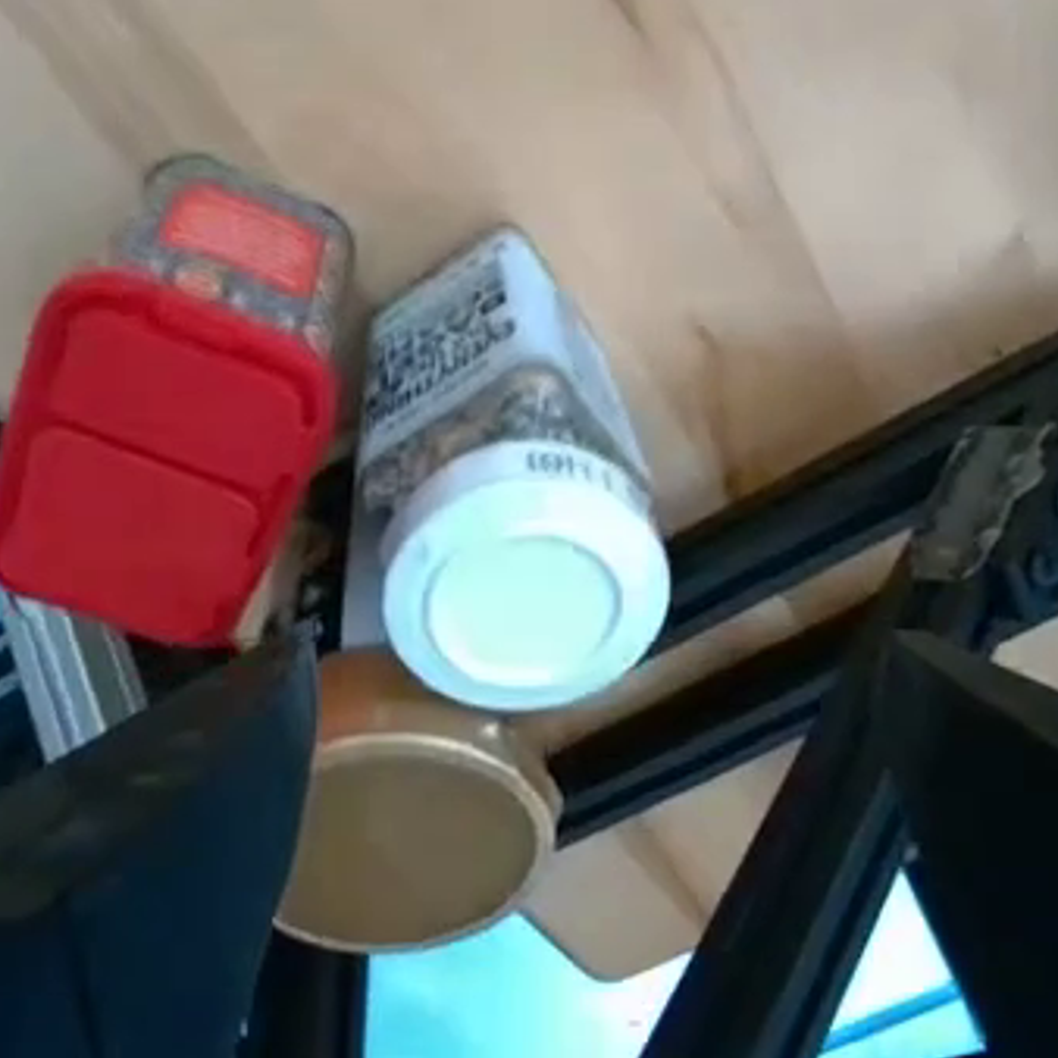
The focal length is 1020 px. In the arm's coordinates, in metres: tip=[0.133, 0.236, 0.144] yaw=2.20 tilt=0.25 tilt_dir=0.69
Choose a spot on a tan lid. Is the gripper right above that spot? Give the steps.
Tan lid: pixel (421, 824)
Spot straight below the gripper: (561, 197)
Gap right in the image ≈ -0.030 m
Gap up in the image ≈ -0.082 m
Image right, in the arm's axes = (cos(yaw), sin(yaw)) = (cos(2.20), sin(2.20)) = (-0.589, 0.808)
Image up, in the arm's axes = (-sin(yaw), cos(yaw)) = (-0.808, -0.589)
Move = gap right × image right + gap up × image up = -0.030 × (-0.589, 0.808) + (-0.082) × (-0.808, -0.589) = (0.084, 0.024) m
Target = tip + move = (0.133, 0.236) + (0.084, 0.024) = (0.217, 0.260) m
Distance to move = √(0.084² + 0.024²) = 0.087 m
Lined up (within 0.02 m)? 0.087 ≥ 0.02, so no
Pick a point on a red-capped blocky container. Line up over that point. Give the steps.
Red-capped blocky container: pixel (161, 439)
Spot straight below the gripper: (561, 197)
Gap right in the image ≈ -0.074 m
Gap up in the image ≈ -0.014 m
Image right, in the arm's axes = (cos(yaw), sin(yaw)) = (cos(2.20), sin(2.20)) = (-0.589, 0.808)
Image up, in the arm's axes = (-sin(yaw), cos(yaw)) = (-0.808, -0.589)
Move = gap right × image right + gap up × image up = -0.074 × (-0.589, 0.808) + (-0.014) × (-0.808, -0.589) = (0.055, -0.052) m
Target = tip + move = (0.133, 0.236) + (0.055, -0.052) = (0.188, 0.184) m
Distance to move = √(0.055² + (-0.052)²) = 0.076 m
Lined up to begin with (within 0.02 m)? 0.076 ≥ 0.02, so no
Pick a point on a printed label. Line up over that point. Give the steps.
Printed label: pixel (446, 339)
Spot straight below the gripper: (561, 197)
Gap right in the image ≈ -0.026 m
Gap up in the image ≈ -0.012 m
Image right, in the arm's axes = (cos(yaw), sin(yaw)) = (cos(2.20), sin(2.20)) = (-0.589, 0.808)
Image up, in the arm's axes = (-sin(yaw), cos(yaw)) = (-0.808, -0.589)
Move = gap right × image right + gap up × image up = -0.026 × (-0.589, 0.808) + (-0.012) × (-0.808, -0.589) = (0.025, -0.014) m
Target = tip + move = (0.133, 0.236) + (0.025, -0.014) = (0.158, 0.222) m
Distance to move = √(0.025² + (-0.014)²) = 0.029 m
Lined up to begin with (within 0.02 m)? 0.029 ≥ 0.02, so no
